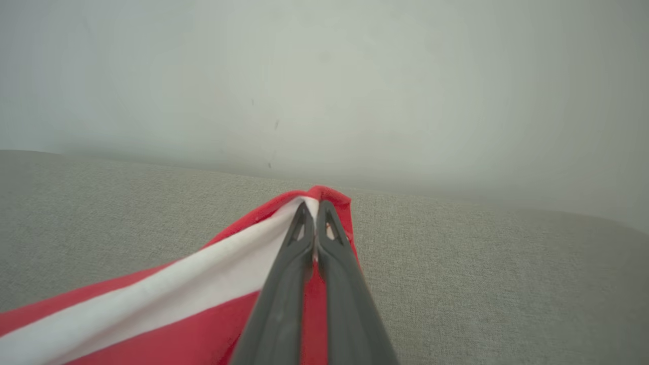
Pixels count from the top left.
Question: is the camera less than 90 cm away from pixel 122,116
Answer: yes

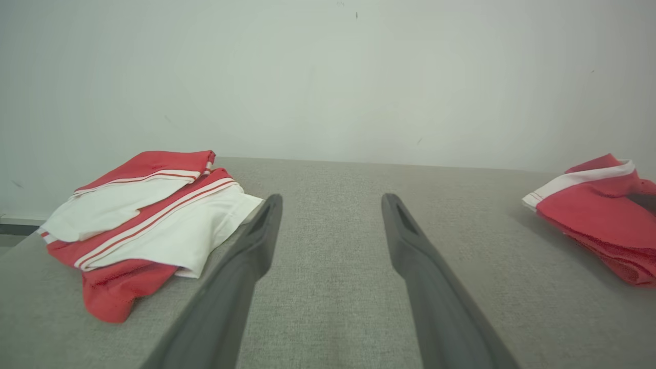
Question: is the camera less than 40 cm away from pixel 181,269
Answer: yes

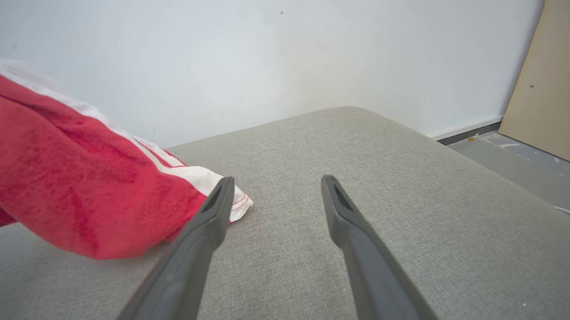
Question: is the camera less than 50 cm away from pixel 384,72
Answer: no

